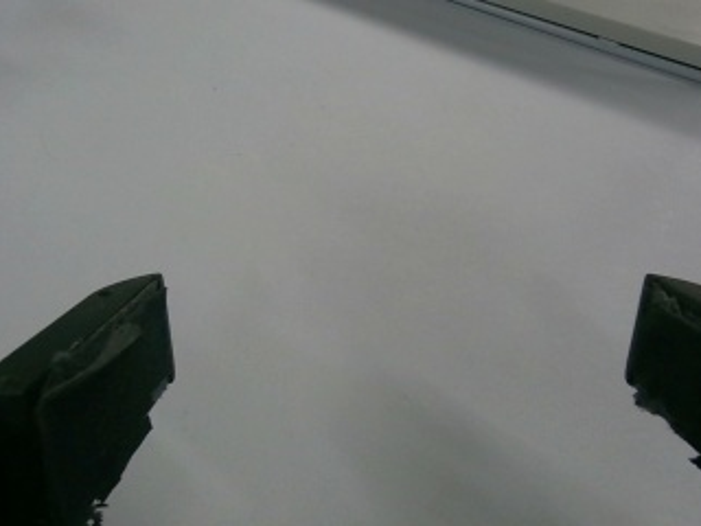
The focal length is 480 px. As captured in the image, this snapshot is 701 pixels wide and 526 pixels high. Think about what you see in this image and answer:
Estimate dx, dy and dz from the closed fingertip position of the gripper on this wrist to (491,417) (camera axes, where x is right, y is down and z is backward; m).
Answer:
(0.031, 0.039, -0.026)

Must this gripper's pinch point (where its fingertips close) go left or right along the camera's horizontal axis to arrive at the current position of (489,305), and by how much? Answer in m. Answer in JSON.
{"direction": "right", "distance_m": 0.037}

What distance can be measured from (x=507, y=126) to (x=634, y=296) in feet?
0.309

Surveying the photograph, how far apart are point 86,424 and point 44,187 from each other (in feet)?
0.582

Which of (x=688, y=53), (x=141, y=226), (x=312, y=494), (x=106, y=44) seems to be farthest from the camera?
(x=106, y=44)

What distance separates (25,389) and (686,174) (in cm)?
22.5

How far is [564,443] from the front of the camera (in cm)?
13.3

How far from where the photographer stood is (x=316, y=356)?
0.502 ft

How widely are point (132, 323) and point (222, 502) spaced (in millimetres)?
75

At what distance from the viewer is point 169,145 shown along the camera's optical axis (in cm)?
21.7

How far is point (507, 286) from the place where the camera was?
164 mm

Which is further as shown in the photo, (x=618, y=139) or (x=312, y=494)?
(x=618, y=139)

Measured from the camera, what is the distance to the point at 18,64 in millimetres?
263

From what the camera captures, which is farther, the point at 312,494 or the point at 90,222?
the point at 90,222

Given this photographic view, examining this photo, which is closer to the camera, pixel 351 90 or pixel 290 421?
pixel 290 421

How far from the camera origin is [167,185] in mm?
202

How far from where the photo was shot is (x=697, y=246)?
0.169m

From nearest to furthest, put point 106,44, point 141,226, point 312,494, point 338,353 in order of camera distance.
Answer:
1. point 312,494
2. point 338,353
3. point 141,226
4. point 106,44

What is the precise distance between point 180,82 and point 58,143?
6.6cm

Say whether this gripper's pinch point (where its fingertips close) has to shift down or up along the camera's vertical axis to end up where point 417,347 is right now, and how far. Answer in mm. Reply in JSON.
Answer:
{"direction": "down", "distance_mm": 21}

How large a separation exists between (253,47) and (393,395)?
209mm

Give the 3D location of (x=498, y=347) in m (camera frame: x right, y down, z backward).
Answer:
(0.047, 0.027, -0.151)

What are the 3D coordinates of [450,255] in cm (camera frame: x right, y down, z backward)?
(3.6, -0.3, -17.3)

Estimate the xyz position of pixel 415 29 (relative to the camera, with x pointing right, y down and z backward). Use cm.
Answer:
(3.6, -13.0, -26.4)

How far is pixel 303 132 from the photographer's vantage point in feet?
0.713

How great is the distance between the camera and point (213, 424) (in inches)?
5.59

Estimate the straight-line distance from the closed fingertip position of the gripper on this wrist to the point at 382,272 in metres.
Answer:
0.058
